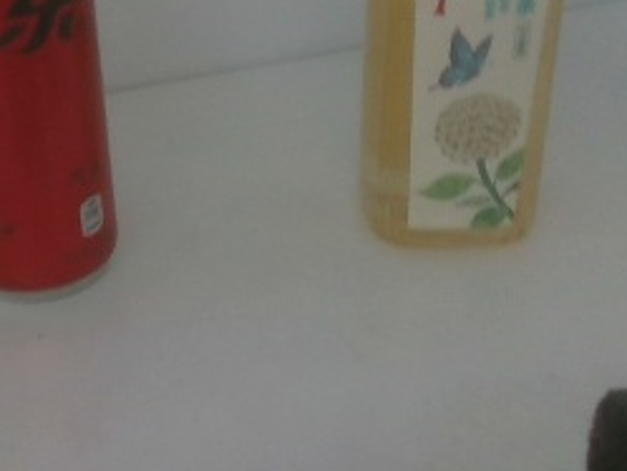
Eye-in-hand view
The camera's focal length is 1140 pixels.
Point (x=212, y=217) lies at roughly 44 cm from the camera.
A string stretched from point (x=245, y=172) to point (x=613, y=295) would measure 16 cm.
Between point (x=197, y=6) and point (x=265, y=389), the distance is 24 cm.
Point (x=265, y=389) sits 36 cm from the camera.
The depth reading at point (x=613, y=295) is 40 cm.
